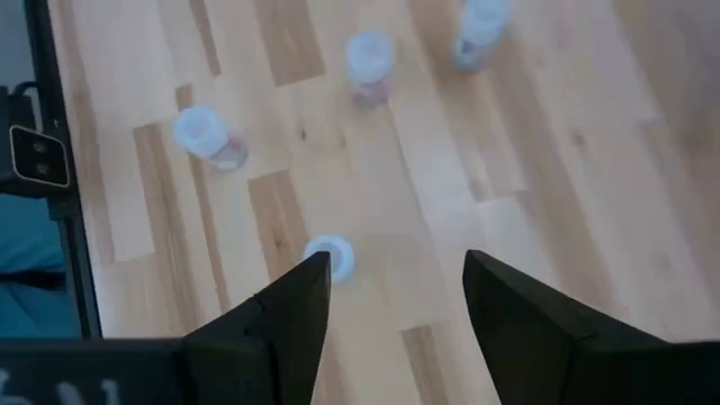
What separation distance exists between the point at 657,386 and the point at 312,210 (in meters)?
0.274

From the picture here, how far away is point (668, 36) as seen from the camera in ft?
1.047

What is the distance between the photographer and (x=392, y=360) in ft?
0.931

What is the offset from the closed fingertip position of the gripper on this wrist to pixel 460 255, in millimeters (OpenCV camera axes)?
(67, 22, 186)

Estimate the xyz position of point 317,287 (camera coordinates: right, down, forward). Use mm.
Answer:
(-11, 19, 86)

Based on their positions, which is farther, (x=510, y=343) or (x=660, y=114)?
(x=660, y=114)

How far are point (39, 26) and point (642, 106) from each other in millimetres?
551

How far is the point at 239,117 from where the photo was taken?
0.320 meters

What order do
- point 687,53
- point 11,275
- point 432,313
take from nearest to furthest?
point 432,313
point 687,53
point 11,275

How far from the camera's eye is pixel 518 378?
7.5 centimetres

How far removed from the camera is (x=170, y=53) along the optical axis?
1.090 feet

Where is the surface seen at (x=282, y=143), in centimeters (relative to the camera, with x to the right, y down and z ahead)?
(-7.0, -5.4, 31.5)

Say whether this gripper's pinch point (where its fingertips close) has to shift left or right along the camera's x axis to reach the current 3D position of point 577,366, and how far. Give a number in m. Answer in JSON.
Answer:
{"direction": "right", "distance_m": 0.023}

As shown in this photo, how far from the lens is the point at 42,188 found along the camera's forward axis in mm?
284

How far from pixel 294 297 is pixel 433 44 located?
0.309 meters

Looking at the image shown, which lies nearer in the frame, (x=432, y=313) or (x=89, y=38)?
(x=432, y=313)

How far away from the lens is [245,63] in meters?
0.328

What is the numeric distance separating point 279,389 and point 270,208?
0.828ft

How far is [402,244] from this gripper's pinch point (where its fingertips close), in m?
0.190

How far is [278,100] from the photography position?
0.321m

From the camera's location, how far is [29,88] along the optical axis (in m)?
0.322

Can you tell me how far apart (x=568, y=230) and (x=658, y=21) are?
0.685 feet

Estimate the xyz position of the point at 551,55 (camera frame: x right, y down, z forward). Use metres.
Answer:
(0.166, -0.133, 0.320)

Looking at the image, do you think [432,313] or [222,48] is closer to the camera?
[432,313]

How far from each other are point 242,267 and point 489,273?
251mm

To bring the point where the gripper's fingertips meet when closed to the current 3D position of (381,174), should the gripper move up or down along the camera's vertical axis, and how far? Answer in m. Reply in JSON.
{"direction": "up", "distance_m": 0.044}

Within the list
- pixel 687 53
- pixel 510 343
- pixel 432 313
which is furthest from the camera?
pixel 687 53
